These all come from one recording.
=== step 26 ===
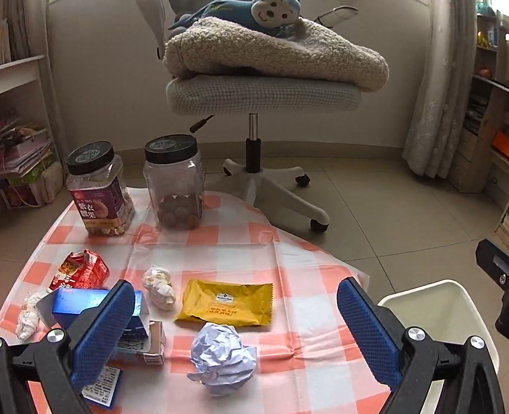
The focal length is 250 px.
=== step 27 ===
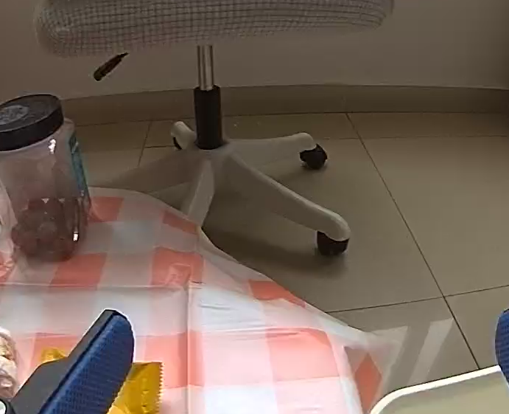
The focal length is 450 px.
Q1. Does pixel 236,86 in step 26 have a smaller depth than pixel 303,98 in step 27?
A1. Yes.

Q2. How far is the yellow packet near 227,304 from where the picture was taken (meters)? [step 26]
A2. 0.332 m.

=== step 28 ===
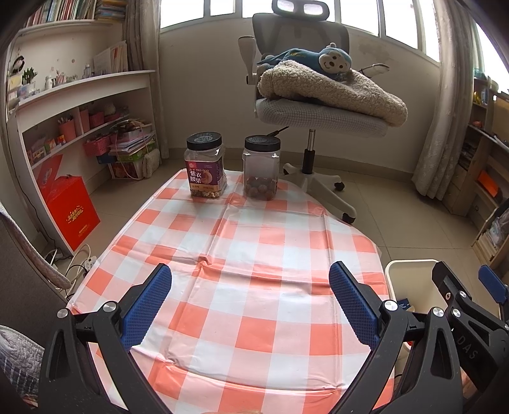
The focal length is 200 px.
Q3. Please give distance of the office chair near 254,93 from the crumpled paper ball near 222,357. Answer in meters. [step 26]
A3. 0.436 m.

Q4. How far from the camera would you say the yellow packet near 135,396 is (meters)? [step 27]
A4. 0.329 m.

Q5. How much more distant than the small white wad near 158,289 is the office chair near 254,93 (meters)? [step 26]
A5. 0.138 m.

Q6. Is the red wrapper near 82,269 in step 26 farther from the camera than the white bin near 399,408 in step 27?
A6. No.

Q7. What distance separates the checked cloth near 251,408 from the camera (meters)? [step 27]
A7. 0.334 m.

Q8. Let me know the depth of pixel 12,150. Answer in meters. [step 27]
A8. 0.397 m.

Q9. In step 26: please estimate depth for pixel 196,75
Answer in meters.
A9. 0.480 m.

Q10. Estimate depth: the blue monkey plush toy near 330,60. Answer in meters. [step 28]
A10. 0.453 m.

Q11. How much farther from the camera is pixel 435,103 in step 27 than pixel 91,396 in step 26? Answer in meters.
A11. 1.177 m.

